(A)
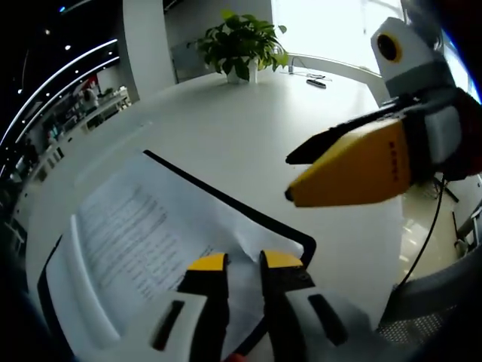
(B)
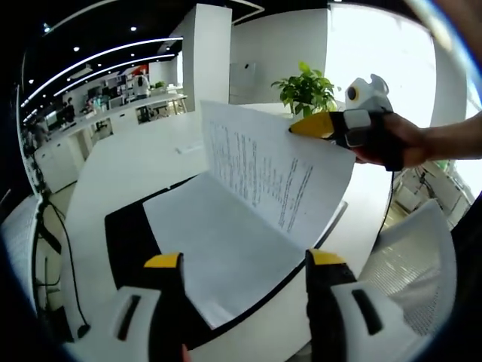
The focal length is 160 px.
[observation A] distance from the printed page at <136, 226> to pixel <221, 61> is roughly 62.7cm
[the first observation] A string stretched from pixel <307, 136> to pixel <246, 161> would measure 12.1cm.
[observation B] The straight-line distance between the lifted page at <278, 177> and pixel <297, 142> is 6.0cm.
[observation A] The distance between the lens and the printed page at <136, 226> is 14.1cm.
